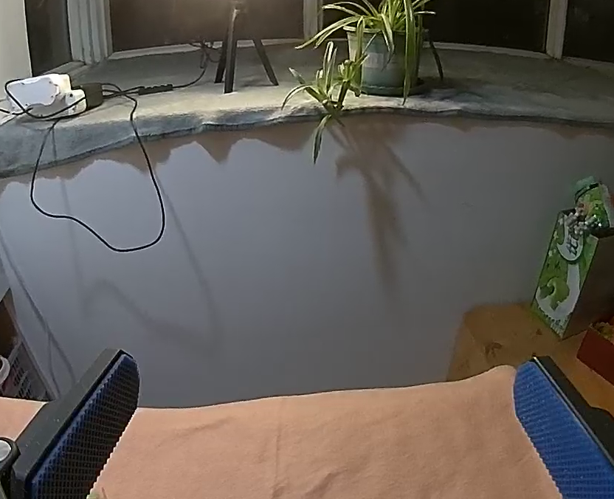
Q: So how far away from us is the spot at pixel <1, 274> in this picture in cm? Just the number.
A: 74.4
Q: camera to the spot at pixel <295, 38> distance pls
[cm] Just the number.
A: 128.1
Q: Work out how far the spot at pixel <237, 237> is from the camera's viewpoint. [cm] Just the number.
A: 76.1
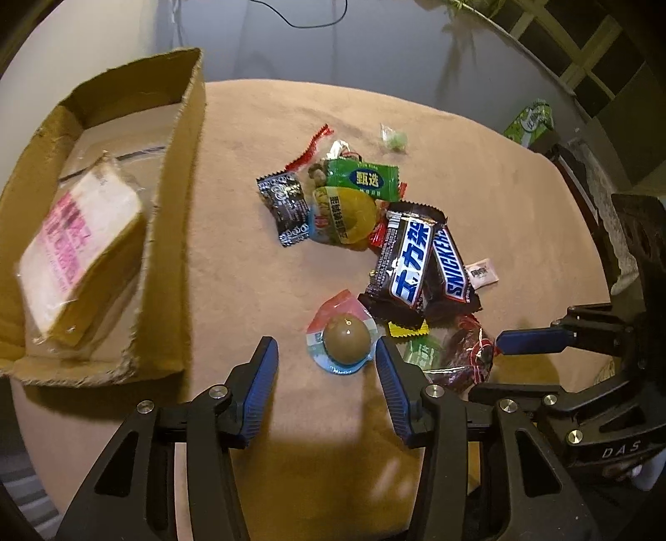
Q: So how far away from us is the spot at pixel <263, 332> in this picture in cm? Just the number.
A: 13.4
Q: camera to the spot at pixel <399, 281> distance pls
[cm] Just the number.
A: 13.7
Q: Work out how far the spot at pixel <436, 269> is from the camera's viewpoint. [cm] Just the number.
A: 14.7
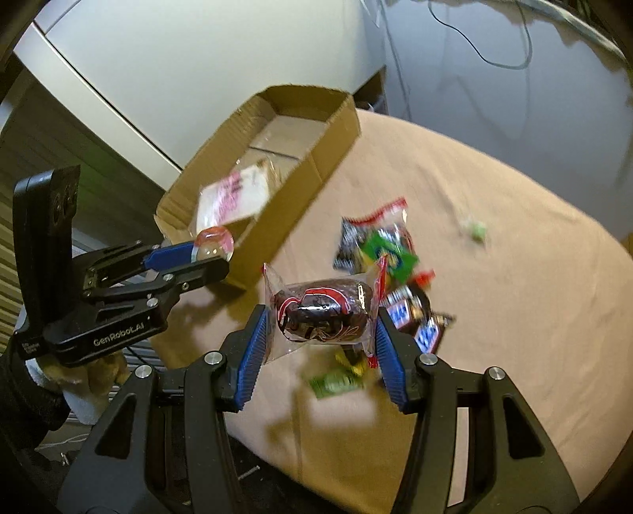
Q: So how far away from us is the spot at pixel <498, 196> in this picture in cm? Just the number.
A: 20.0
Q: camera to the spot at pixel <150, 128> distance pls
[cm] Just the number.
A: 23.9
Q: Work out how far the spot at pixel <196, 89> is from the camera's viewpoint. [cm] Just the number.
A: 25.7
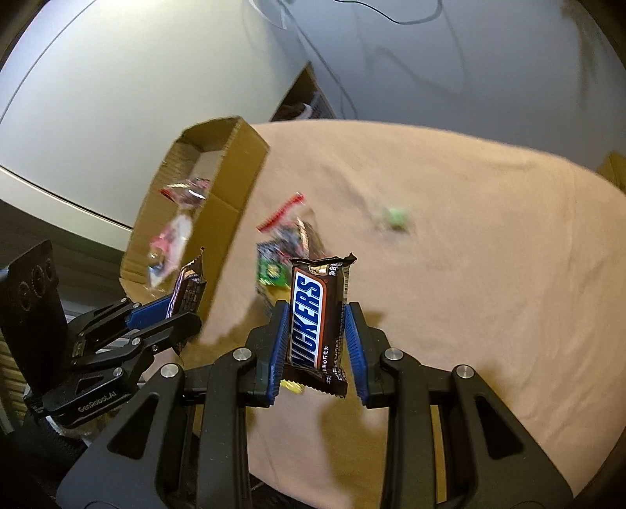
Q: So how far away from us is the spot at pixel <464, 414> in this picture in cm? Just the number.
A: 4.5
Q: camera to the spot at pixel <413, 169> distance pls
[cm] Just the number.
A: 19.3
Q: Work out how far the spot at pixel <150, 123> is from the camera's viewpoint. [cm] Just the number.
A: 28.7
